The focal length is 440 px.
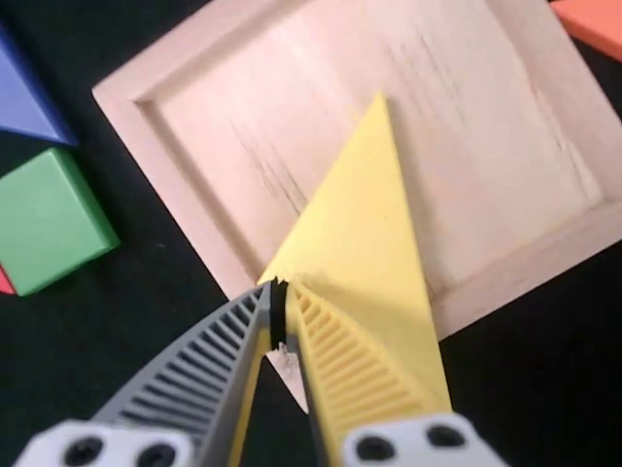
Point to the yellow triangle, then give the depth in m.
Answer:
(364, 233), 0.126 m

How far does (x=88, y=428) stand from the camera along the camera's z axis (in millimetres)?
72

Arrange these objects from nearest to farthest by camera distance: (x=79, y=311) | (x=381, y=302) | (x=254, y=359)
(x=254, y=359) < (x=381, y=302) < (x=79, y=311)

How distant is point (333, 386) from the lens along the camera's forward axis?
8.7 centimetres

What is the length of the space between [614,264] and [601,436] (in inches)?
2.16

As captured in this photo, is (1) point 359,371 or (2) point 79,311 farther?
(2) point 79,311

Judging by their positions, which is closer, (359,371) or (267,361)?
(359,371)

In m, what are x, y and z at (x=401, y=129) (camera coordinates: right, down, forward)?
(0.030, -0.029, 0.132)

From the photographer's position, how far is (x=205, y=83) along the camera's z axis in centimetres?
13.1

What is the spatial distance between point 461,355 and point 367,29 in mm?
103

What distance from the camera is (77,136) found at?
5.50 inches

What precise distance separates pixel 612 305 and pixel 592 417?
0.119ft

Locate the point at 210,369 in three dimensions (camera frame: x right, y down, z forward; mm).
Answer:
(-18, 29, 91)

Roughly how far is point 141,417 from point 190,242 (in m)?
0.065

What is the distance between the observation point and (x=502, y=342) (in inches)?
5.41

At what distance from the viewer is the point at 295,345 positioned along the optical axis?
109mm

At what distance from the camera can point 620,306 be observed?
13.3cm

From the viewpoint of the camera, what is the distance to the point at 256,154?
0.134 m
